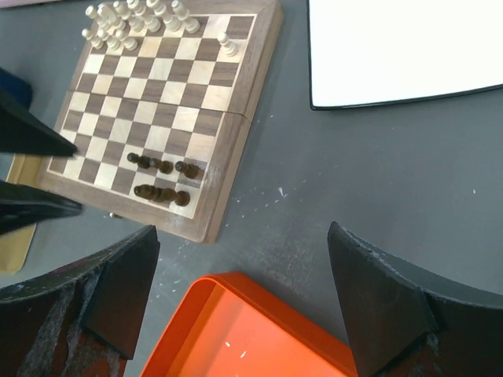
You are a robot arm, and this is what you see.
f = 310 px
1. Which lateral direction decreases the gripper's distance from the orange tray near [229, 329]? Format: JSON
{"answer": "left"}
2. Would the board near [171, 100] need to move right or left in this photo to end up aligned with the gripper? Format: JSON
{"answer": "right"}
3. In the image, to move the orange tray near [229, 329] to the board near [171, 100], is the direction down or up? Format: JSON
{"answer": "up"}
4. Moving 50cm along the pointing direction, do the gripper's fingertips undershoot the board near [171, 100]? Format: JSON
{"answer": false}
